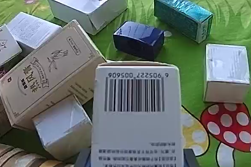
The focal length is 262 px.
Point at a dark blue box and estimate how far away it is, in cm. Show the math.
Position in the image: (138, 39)
Edge pixels: (115, 31), (161, 47)
Span in pixels = √((161 - 115)² + (47 - 31)²) = 49 px
Actual span ≈ 5.4 cm
Depth = focal length · actual span / span in pixels = 262 · 5.4 / 49 = 28.9 cm
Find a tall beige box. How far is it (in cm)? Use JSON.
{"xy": [53, 73], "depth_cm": 21.0}
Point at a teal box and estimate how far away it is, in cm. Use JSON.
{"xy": [183, 14], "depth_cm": 27.6}
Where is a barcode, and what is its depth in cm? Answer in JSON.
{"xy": [135, 95], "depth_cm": 11.6}
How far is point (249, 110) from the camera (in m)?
0.236
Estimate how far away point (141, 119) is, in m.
0.113
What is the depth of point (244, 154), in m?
0.211
